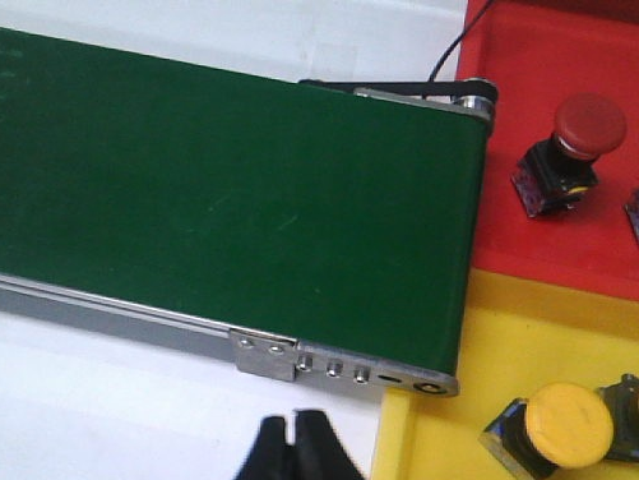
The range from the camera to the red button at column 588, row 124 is 33.7 cm.
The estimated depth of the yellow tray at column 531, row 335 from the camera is 37.3 cm.
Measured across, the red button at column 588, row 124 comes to 3.5 cm.
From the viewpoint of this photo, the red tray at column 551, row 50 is 45.3 cm away.
